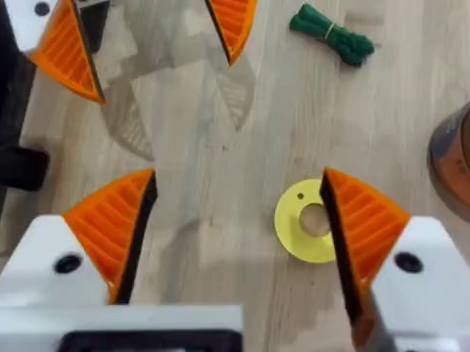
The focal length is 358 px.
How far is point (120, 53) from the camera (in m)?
0.434
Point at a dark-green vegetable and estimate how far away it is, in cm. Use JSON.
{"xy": [332, 34], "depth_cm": 40.8}
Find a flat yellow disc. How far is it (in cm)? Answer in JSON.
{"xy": [304, 224], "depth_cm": 39.2}
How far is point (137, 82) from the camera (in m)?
0.427
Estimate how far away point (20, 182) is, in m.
0.386
